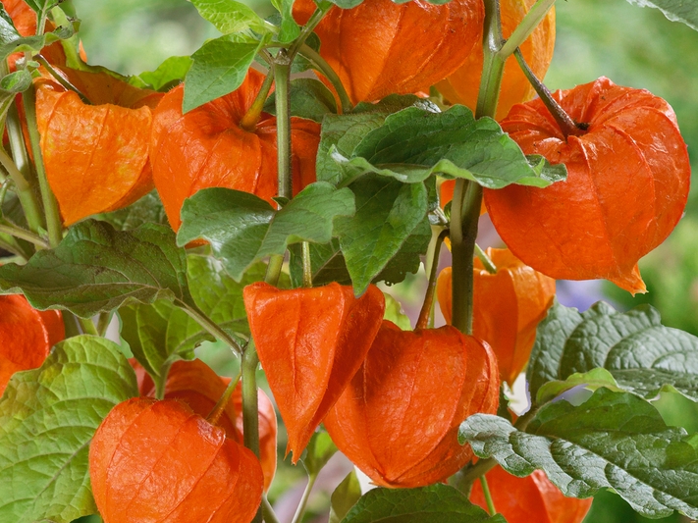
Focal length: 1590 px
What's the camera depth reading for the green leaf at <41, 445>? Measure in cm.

39.7 centimetres.

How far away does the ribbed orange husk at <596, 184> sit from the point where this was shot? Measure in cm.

37.2 centimetres.

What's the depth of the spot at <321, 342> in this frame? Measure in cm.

35.6 centimetres.

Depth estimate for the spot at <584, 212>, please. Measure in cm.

37.3 centimetres.

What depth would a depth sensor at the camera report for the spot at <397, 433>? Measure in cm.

38.3 centimetres.

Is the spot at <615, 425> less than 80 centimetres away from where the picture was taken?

Yes.

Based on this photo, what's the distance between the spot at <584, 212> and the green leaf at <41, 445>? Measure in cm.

14.4 centimetres.

